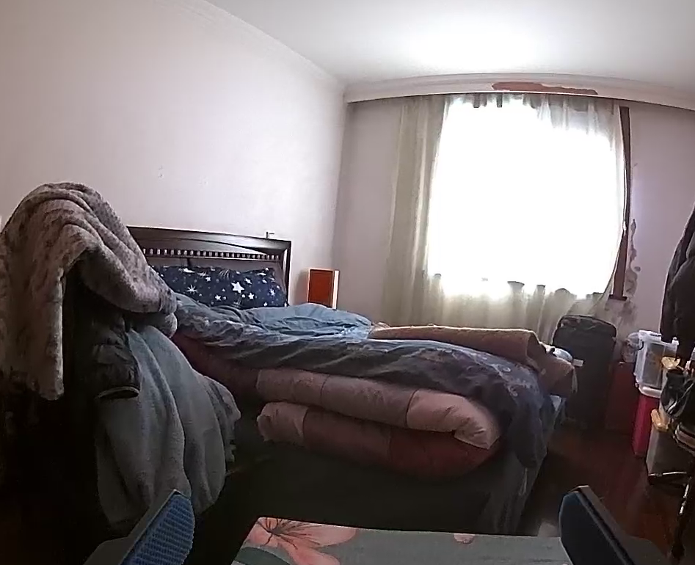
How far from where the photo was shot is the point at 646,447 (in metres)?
2.10

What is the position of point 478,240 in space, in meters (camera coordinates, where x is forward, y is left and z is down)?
(3.408, -1.009, -0.349)

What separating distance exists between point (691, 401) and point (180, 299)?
6.922 ft

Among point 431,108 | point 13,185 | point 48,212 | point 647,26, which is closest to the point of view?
point 48,212

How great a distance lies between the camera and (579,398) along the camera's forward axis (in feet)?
8.69

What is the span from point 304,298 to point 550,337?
1.96 meters

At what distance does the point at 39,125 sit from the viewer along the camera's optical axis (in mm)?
1675

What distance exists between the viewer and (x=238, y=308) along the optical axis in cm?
241.5

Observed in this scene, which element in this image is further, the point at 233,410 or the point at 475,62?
the point at 475,62

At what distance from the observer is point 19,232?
609mm

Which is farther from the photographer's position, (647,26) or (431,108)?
(431,108)

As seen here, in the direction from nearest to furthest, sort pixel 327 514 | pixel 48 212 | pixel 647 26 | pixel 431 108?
pixel 48 212 → pixel 327 514 → pixel 647 26 → pixel 431 108

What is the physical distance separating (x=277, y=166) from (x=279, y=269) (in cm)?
78.2

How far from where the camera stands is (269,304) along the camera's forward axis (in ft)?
8.91

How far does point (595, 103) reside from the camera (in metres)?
2.94

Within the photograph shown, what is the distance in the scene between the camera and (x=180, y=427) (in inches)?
30.39

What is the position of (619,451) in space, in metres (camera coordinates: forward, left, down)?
(2.249, -1.673, 0.977)

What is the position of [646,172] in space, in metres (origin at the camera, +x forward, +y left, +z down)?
(2.768, -2.188, -0.934)

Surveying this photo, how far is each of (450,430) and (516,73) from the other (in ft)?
10.73

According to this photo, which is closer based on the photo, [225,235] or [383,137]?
[225,235]

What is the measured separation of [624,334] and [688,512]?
1.88 meters

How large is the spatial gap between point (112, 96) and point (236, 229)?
4.212ft

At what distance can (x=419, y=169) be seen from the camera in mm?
3654
